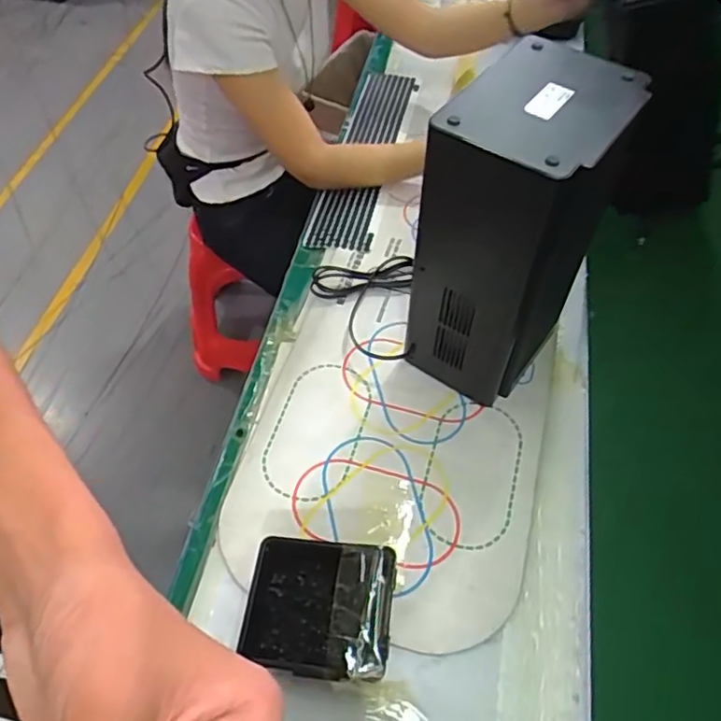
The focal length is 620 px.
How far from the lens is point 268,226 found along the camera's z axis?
1.21 metres

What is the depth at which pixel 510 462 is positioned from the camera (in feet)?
2.42

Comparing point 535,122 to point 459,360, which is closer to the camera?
point 535,122

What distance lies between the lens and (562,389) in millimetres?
798

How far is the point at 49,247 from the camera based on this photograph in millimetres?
2041

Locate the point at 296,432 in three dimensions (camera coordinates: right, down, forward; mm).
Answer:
(-78, 89, 764)

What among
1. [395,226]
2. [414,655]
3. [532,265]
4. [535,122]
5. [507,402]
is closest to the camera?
[535,122]

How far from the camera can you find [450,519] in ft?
2.31

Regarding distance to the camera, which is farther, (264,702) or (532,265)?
(532,265)

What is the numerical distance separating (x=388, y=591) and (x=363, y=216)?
59.4 cm

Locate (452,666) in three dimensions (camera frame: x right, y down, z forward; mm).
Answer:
(91, 301, 614)

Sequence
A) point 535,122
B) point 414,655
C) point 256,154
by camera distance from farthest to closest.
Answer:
point 256,154 → point 414,655 → point 535,122

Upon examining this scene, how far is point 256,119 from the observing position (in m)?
1.02

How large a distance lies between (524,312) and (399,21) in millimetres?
616

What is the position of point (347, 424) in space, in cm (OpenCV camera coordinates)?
(-1.6, 7.9, 76.8)

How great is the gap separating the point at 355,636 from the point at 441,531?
0.17 m

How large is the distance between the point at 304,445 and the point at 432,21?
2.566ft

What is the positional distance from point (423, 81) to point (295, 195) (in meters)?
0.33

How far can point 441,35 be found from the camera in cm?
109.3

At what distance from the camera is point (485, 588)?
65.7cm

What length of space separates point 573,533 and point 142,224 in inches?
62.19

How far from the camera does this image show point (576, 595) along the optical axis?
0.65 m

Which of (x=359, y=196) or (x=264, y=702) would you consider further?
(x=359, y=196)
